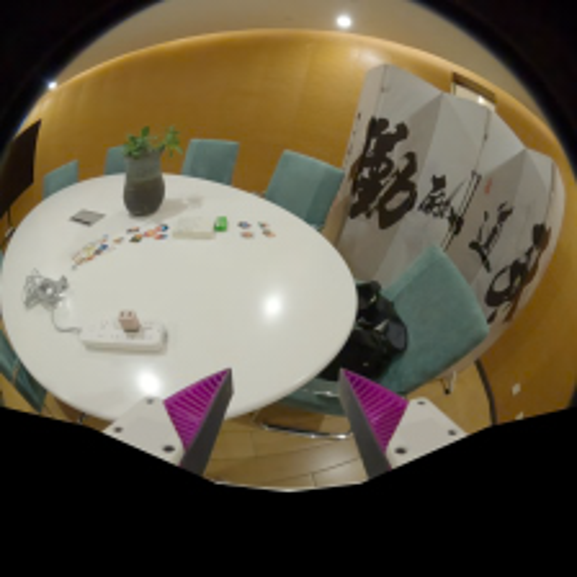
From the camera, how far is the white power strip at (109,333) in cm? Around 36.4cm
